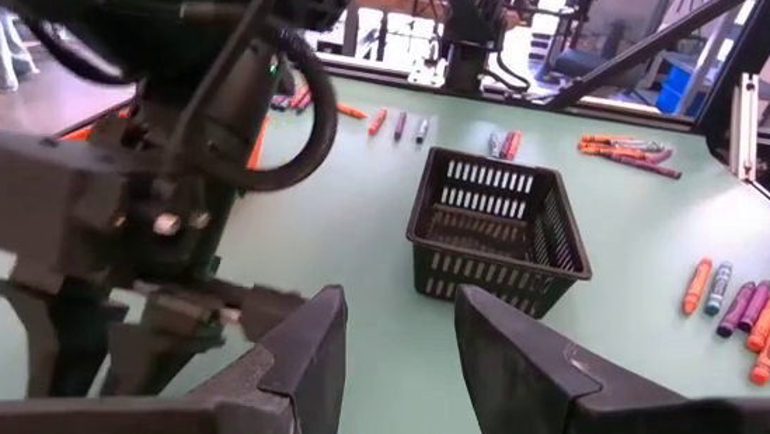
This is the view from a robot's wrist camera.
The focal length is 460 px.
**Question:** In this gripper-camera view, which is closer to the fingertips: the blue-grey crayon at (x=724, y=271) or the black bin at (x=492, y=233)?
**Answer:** the black bin

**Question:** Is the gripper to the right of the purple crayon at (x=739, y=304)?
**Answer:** no

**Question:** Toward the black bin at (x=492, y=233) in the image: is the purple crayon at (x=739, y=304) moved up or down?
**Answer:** up

